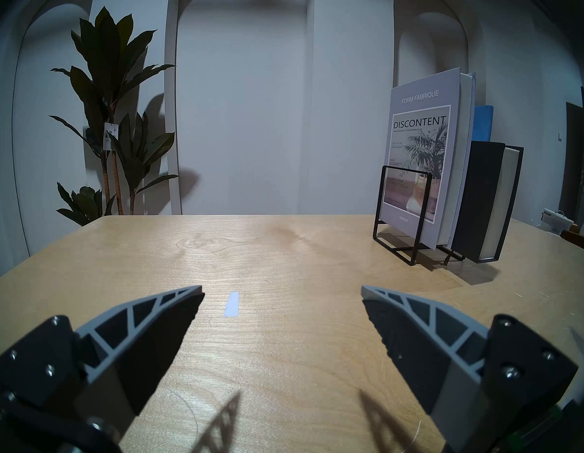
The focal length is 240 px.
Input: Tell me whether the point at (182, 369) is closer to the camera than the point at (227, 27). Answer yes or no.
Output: Yes
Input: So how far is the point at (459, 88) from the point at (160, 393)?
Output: About 17.3 in
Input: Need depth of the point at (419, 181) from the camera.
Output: About 13.8 in
